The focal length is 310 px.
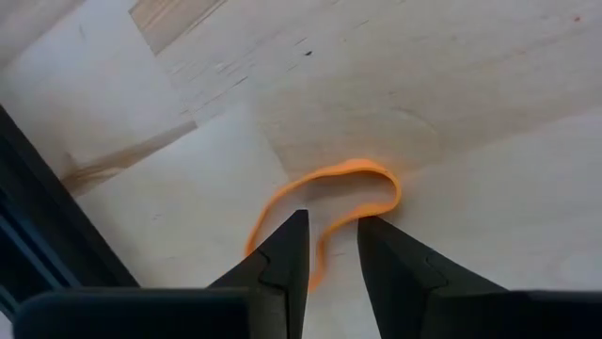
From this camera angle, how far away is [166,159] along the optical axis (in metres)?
0.120

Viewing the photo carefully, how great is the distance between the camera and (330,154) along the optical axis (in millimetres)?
98

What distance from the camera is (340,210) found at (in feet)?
0.346

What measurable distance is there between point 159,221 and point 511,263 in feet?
0.447

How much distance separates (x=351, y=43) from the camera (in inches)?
3.25

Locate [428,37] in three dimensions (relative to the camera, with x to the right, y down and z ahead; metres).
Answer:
(0.032, -0.034, 0.077)

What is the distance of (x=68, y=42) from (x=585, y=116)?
6.40 inches

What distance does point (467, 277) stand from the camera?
0.060 metres

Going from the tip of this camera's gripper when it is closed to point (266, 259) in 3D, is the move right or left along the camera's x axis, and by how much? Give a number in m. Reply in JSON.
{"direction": "left", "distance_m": 0.018}

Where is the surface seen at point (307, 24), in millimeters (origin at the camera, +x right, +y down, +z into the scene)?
(1, -41, 84)

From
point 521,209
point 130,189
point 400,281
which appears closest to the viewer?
point 400,281

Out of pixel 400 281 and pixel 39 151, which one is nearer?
pixel 400 281

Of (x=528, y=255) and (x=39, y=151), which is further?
(x=39, y=151)

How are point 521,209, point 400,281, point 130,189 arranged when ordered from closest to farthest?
point 400,281 → point 521,209 → point 130,189

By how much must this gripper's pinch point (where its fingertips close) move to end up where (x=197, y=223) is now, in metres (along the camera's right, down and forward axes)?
(-0.055, 0.003, 0.020)

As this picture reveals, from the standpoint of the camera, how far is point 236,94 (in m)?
0.099

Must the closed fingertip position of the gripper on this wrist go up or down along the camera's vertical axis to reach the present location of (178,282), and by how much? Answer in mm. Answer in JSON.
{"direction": "down", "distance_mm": 35}

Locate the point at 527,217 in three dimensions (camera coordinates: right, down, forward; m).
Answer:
(0.065, 0.013, 0.088)

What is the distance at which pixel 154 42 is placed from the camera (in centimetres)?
10.0

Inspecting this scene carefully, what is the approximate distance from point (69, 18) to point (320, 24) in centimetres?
9.1

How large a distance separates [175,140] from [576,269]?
13.8 cm

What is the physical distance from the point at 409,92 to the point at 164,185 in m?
0.100

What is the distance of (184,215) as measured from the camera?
0.425ft

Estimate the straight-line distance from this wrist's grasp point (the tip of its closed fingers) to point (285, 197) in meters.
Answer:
0.019

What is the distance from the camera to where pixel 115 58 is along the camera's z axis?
0.352 feet

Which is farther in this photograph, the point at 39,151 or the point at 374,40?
the point at 39,151

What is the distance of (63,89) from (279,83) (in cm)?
9.3
